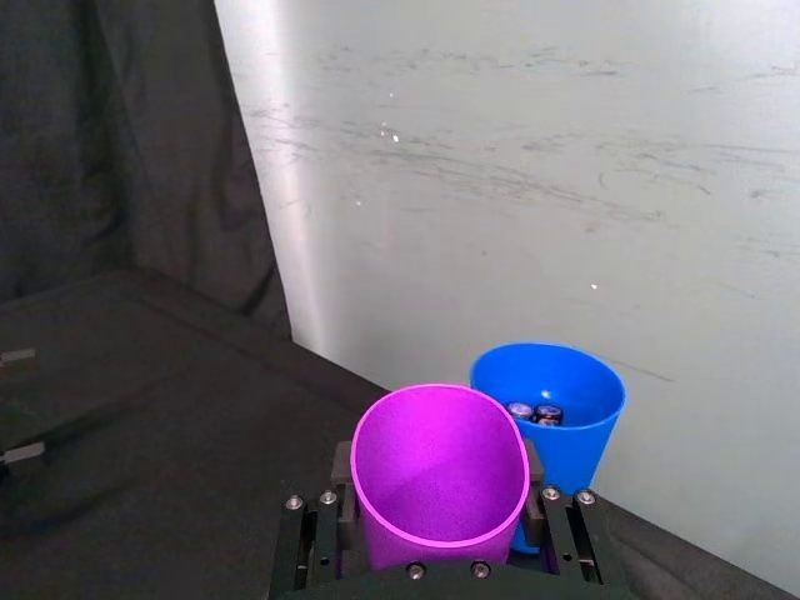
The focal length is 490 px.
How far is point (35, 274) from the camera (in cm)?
69.0
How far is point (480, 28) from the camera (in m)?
0.571
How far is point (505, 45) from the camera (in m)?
0.559
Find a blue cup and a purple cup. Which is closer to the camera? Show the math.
Blue cup: pixel (569, 413), depth ≈ 23.1 cm
Purple cup: pixel (438, 475), depth ≈ 17.5 cm
Depths: 17.5 < 23.1
Answer: purple cup
